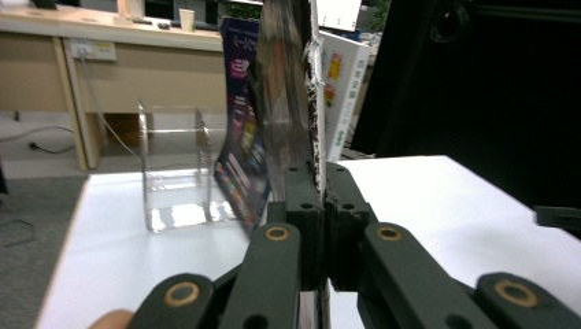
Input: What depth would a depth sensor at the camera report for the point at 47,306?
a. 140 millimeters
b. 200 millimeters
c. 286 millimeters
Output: c
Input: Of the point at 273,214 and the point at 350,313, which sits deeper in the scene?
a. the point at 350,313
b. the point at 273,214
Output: a
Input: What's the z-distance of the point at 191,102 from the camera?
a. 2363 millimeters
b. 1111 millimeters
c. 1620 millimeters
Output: c
